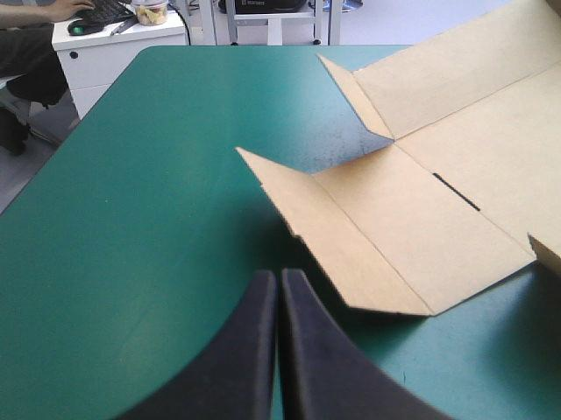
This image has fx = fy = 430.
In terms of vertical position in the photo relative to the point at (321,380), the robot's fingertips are further up.
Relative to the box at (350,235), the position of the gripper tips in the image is lower.
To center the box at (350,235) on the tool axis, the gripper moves 0.062 metres right and 0.096 metres down.
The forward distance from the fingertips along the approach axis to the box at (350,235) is 0.227 metres.
